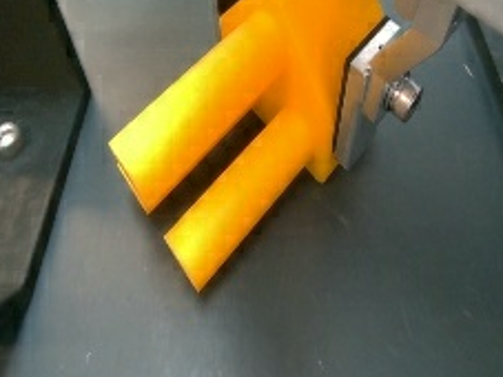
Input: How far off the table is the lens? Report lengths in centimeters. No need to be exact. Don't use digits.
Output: thirteen centimetres
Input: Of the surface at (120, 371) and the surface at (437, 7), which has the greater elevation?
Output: the surface at (437, 7)
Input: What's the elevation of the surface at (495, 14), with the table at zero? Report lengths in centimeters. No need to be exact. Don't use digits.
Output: nine centimetres
